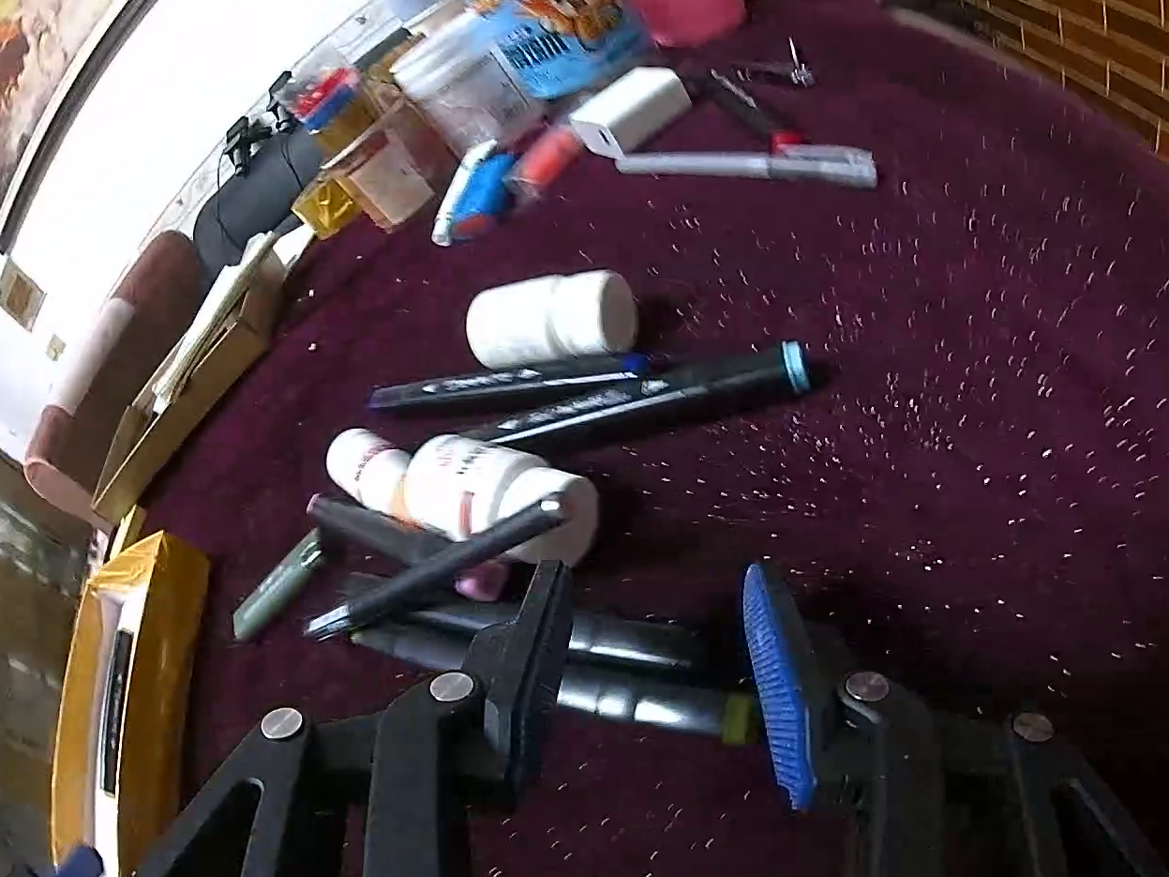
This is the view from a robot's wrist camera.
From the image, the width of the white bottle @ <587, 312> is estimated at 1.2 inches.
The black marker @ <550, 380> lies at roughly 7.9 inches from the camera.
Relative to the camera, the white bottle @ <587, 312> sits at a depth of 7.6 inches.
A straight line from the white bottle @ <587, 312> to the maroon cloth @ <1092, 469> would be 6.4 inches long.
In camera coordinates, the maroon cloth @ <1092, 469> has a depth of 4.6 inches.
